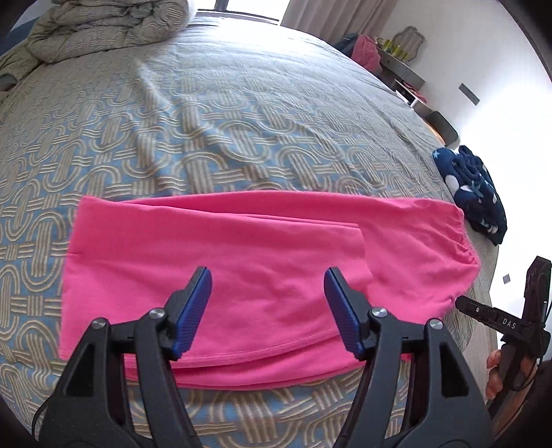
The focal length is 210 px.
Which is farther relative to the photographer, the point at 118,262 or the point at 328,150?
the point at 328,150

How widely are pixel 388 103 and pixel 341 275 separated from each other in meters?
0.763

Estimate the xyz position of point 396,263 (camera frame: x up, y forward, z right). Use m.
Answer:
(-0.052, 0.211, 0.150)

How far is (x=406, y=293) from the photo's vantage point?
0.638ft

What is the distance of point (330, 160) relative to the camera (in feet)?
0.947

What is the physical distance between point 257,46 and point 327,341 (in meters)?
0.788

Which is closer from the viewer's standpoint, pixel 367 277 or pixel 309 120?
pixel 367 277

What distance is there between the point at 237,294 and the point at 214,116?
0.246 metres

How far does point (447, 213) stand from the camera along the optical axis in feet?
0.929

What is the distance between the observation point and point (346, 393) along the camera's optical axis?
12.8cm

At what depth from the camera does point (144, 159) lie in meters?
0.210

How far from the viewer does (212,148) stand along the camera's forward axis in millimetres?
241

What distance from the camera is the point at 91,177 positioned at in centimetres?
17.9

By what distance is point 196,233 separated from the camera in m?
0.162

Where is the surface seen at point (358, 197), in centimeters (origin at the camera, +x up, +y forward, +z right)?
(2.5, 23.4, 10.8)

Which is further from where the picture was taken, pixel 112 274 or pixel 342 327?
pixel 112 274

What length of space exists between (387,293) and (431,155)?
1.706ft

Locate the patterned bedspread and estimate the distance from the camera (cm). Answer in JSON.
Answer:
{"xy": [214, 131], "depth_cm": 25.7}
